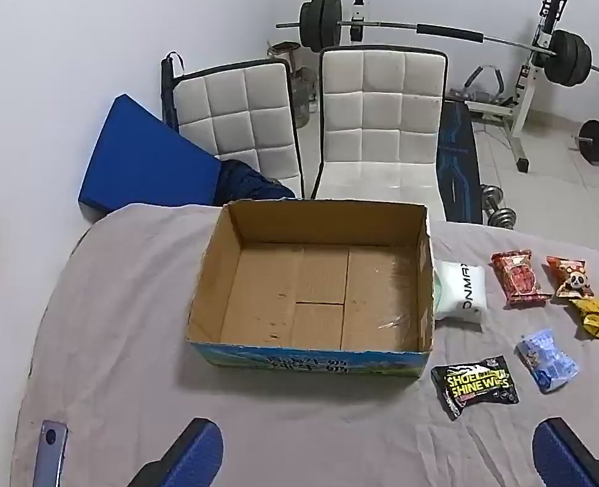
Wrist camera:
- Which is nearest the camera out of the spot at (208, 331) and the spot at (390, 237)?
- The spot at (208, 331)
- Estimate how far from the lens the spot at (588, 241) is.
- 1472mm
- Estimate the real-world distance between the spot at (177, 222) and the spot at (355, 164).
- 719mm
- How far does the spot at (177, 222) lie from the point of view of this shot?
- 764mm
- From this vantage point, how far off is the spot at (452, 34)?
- 1545mm
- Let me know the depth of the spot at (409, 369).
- 476mm
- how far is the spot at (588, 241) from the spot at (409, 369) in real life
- 1616mm
